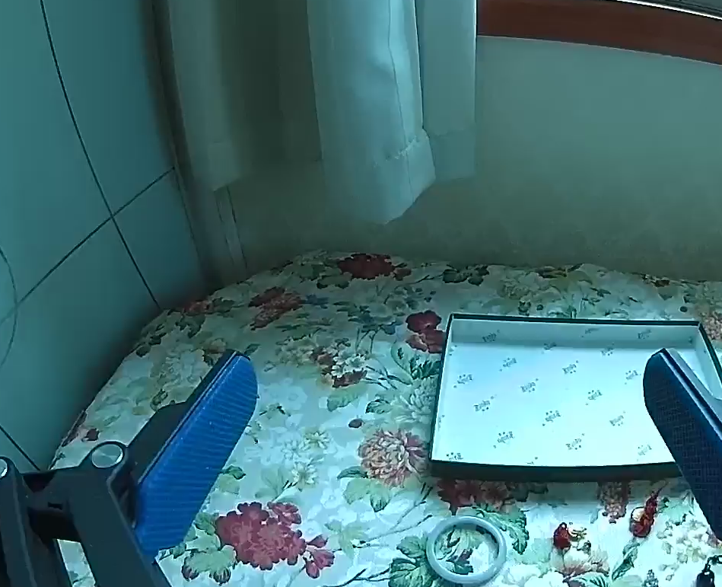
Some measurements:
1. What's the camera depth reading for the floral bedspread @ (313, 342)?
0.611 m
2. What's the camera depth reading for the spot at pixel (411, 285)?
0.715 m
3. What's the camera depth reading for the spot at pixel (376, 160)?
0.513 m
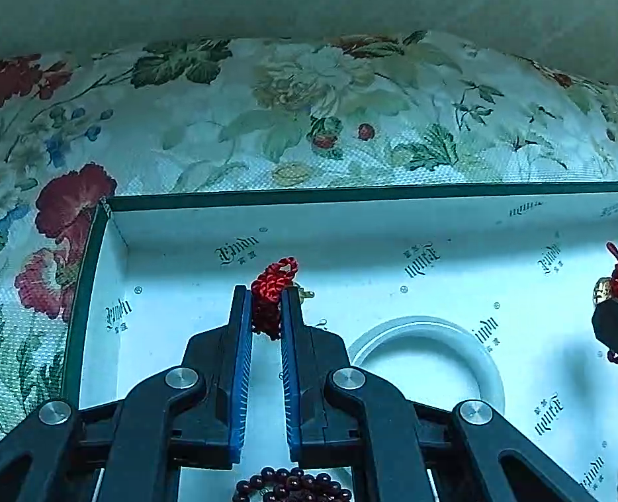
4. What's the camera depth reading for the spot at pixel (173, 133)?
0.219 m
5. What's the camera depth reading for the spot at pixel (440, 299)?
0.165 m
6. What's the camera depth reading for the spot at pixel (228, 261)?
0.164 m
